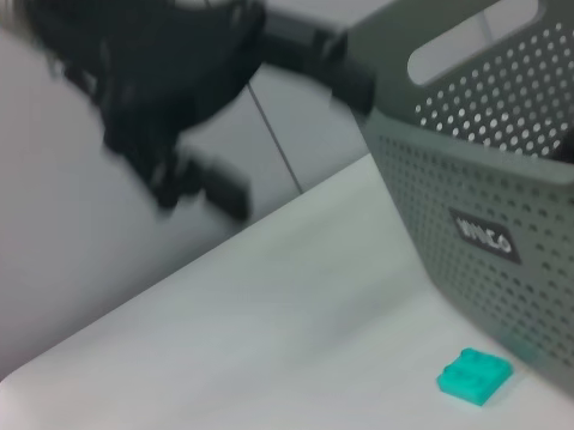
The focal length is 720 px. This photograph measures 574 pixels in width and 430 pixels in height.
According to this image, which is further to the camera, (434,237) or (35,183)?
(35,183)

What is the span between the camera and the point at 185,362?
59.4cm

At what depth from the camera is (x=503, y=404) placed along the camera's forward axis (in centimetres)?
39.9

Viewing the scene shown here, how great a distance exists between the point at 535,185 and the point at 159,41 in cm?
19.4

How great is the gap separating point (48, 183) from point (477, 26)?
0.492 meters

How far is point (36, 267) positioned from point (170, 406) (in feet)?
0.903

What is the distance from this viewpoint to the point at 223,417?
503mm

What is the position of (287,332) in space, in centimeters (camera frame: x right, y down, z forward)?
(0.0, 9.1, 56.2)

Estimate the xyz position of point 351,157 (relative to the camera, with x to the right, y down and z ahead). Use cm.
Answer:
(7.3, -6.5, 81.9)

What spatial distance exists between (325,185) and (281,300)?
8.34 inches

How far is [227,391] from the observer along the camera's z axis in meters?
0.529

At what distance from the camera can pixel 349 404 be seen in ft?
1.496

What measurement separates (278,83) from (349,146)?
0.364ft

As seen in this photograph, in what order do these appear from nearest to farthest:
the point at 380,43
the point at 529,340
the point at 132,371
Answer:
the point at 529,340 → the point at 380,43 → the point at 132,371

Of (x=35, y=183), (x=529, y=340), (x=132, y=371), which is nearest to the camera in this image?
(x=529, y=340)

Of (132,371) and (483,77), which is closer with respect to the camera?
(483,77)

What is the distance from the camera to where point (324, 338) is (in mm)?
532

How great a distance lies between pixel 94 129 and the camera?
72.1cm

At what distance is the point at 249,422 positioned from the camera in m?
0.486

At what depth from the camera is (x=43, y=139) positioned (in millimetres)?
709

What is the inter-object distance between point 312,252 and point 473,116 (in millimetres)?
204

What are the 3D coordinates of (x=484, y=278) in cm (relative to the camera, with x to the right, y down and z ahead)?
(10.6, 3.4, 39.2)

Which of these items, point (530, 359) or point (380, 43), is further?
point (380, 43)
